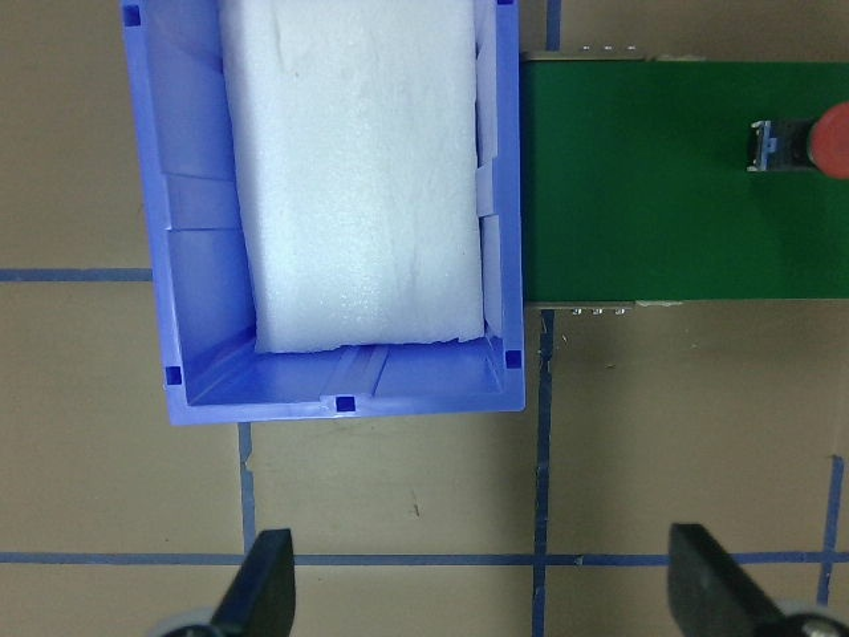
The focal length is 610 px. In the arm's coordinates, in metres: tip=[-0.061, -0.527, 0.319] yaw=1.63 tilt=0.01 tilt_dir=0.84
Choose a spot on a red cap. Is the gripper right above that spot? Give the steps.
Red cap: pixel (829, 136)
Going straight down, the gripper lands at: (449, 369)
Gap right in the picture ≈ 0.207 m
Gap up in the picture ≈ 0.131 m
Picture right, in the arm's axes = (cos(yaw), sin(yaw)) = (cos(1.63), sin(1.63)) = (-0.059, 0.998)
Picture up, in the arm's axes = (-sin(yaw), cos(yaw)) = (-0.998, -0.059)
Move = gap right × picture right + gap up × picture up = 0.207 × (-0.059, 0.998) + 0.131 × (-0.998, -0.059) = (-0.143, 0.199) m
Target = tip + move = (-0.061, -0.527) + (-0.143, 0.199) = (-0.204, -0.328) m
Length of the move = √((-0.143)² + 0.199²) = 0.245 m
Lined up (within 0.02 m)? 0.245 ≥ 0.02, so no
